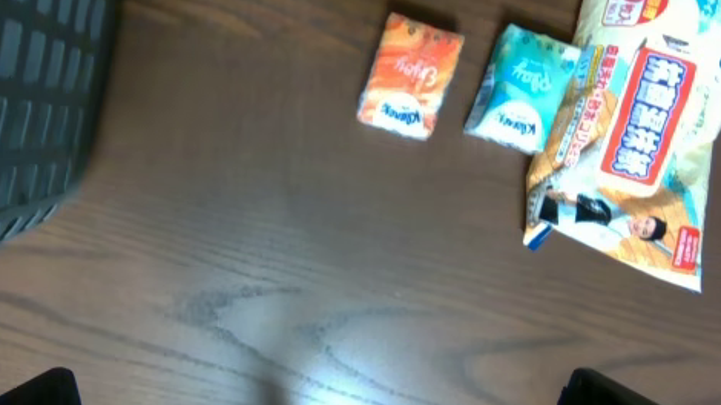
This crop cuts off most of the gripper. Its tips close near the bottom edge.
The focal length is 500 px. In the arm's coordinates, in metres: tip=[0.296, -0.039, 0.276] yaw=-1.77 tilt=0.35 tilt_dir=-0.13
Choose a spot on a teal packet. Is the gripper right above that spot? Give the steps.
Teal packet: pixel (534, 62)
Where the gripper would land: (324, 228)
Gap right in the picture: about 0.137 m
Gap up in the picture: about 0.115 m
Picture right, in the arm's axes = (cos(yaw), sin(yaw)) = (cos(-1.77), sin(-1.77)) = (-0.198, -0.980)
Picture up, in the arm's axes = (-sin(yaw), cos(yaw)) = (0.980, -0.198)
Move = gap right * picture right + gap up * picture up = 0.137 * (-0.198, -0.980) + 0.115 * (0.980, -0.198) = (0.086, -0.157) m
New position = tip + move = (0.296, -0.039) + (0.086, -0.157) = (0.382, -0.196) m
Length of the move = sqrt(0.086^2 + (-0.157)^2) = 0.179 m
Lined up (within 0.02 m)? 0.179 >= 0.02, so no
